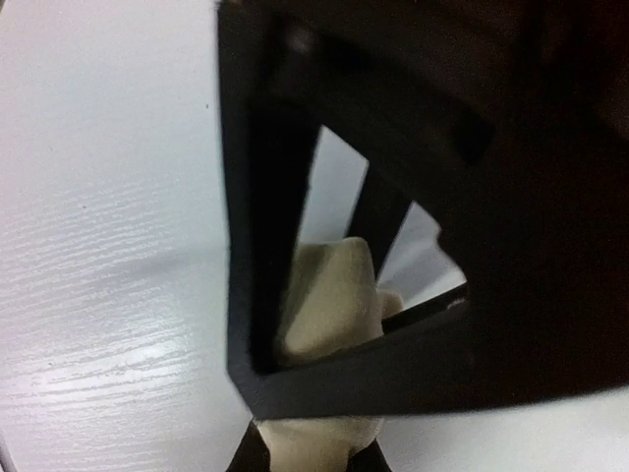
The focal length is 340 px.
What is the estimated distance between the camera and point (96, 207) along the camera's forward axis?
0.317 feet

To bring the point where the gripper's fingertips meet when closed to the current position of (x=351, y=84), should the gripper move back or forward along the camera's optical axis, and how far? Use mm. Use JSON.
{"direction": "back", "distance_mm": 59}

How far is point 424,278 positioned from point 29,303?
14.1 cm

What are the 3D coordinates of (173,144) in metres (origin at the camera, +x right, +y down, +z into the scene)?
(-0.046, -0.032, 0.107)

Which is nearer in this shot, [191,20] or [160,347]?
[160,347]

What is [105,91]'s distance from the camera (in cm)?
10.3

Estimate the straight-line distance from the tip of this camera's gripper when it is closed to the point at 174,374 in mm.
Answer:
42

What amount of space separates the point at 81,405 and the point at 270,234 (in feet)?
0.303

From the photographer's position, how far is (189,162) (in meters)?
0.107

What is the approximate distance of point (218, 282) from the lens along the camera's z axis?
103 millimetres

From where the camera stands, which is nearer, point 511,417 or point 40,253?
point 40,253

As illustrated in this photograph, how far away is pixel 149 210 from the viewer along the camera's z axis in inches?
3.98

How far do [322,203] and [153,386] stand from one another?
8.3 cm

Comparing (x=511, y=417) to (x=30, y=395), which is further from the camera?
(x=511, y=417)

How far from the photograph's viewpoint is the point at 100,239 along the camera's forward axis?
3.75 inches

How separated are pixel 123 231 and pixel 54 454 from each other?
84 mm

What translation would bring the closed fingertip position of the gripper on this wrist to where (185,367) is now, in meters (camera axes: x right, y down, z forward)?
(-0.037, -0.012, 0.002)

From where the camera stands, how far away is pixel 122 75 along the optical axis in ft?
0.347

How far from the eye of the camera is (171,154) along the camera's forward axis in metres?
0.106

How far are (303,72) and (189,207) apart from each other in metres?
0.079

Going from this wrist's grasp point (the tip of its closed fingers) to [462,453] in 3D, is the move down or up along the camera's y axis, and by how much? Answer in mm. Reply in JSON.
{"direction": "down", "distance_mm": 40}

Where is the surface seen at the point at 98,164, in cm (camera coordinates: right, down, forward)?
(-7.1, -2.5, 9.9)

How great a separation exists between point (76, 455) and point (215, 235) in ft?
0.305

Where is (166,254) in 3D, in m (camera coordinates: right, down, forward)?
(-0.044, 0.005, 0.100)

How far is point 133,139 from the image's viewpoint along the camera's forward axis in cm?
10.3
